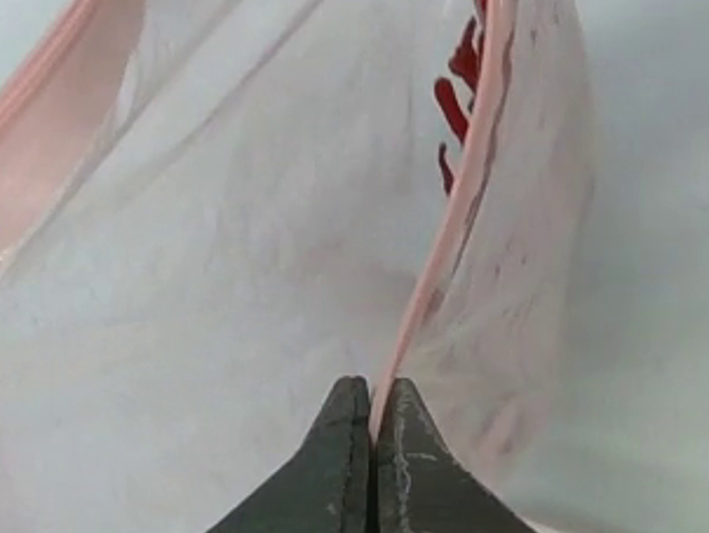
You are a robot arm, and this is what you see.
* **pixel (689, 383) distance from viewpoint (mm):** 403
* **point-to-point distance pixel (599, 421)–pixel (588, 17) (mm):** 189
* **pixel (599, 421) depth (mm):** 430
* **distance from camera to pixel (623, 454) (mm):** 424
